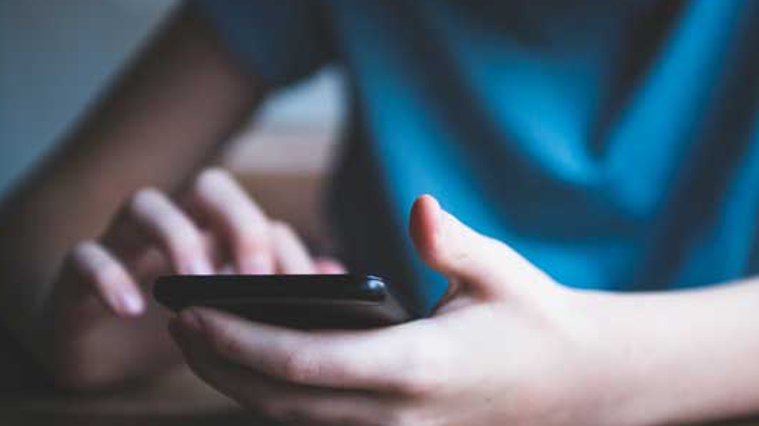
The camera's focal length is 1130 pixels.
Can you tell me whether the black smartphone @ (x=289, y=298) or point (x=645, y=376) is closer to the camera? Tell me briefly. The black smartphone @ (x=289, y=298) is closer.
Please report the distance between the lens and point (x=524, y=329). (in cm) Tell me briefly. 49.3 cm or so.
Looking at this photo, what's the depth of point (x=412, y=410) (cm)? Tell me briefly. It's about 48.3 cm away.
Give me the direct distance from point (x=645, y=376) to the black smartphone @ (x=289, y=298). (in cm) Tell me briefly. Approximately 17.6 cm.
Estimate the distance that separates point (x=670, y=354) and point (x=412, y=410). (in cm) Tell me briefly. They're about 12.7 cm apart.
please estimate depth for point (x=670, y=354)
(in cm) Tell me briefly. Roughly 52.5 cm.
